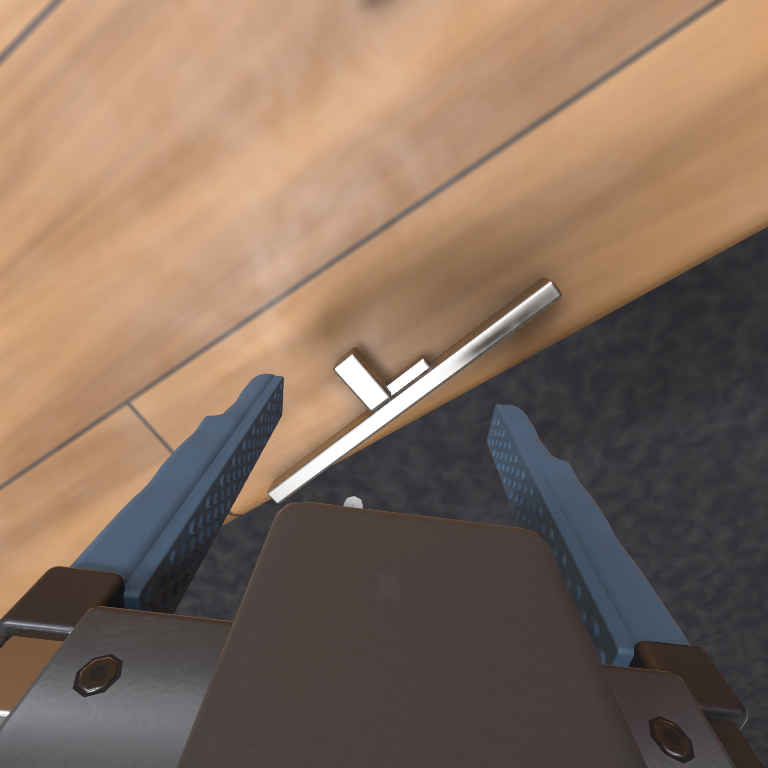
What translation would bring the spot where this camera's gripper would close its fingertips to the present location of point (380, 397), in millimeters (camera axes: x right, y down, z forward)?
(-3, -3, 44)

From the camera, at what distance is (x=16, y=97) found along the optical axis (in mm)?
184

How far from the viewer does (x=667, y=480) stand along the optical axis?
1083 millimetres

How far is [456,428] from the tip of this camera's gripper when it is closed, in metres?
0.908

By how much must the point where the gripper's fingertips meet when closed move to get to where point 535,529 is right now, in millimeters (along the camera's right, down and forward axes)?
(38, 28, -55)

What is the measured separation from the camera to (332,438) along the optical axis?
0.230m

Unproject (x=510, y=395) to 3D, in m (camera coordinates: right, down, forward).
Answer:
(0.296, 0.027, 1.017)

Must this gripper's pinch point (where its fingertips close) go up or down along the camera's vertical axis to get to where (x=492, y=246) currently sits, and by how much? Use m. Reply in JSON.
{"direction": "up", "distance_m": 0.072}

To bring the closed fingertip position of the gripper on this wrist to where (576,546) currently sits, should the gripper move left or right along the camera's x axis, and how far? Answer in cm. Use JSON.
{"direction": "right", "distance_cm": 4.1}

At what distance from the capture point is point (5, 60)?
0.587ft

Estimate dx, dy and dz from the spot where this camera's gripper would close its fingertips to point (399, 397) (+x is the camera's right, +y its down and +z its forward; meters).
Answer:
(0.006, -0.003, 0.043)

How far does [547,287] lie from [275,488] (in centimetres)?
16.9

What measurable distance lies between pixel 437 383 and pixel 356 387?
0.128 ft

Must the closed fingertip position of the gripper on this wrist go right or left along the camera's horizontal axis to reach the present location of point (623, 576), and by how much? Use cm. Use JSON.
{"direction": "right", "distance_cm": 4.8}

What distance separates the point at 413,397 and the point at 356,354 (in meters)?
0.035

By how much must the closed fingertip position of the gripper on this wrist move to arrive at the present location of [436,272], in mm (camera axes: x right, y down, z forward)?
(23, -62, 35)

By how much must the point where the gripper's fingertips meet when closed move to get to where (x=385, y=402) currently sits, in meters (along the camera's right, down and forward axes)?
(-0.001, -0.001, 0.046)

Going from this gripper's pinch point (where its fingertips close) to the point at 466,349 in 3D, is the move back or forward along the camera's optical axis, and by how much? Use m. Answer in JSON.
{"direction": "forward", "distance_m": 0.033}

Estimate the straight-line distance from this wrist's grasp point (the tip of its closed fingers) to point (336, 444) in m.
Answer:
0.064

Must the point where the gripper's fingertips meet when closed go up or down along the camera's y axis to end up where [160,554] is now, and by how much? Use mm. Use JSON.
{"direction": "down", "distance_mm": 22}
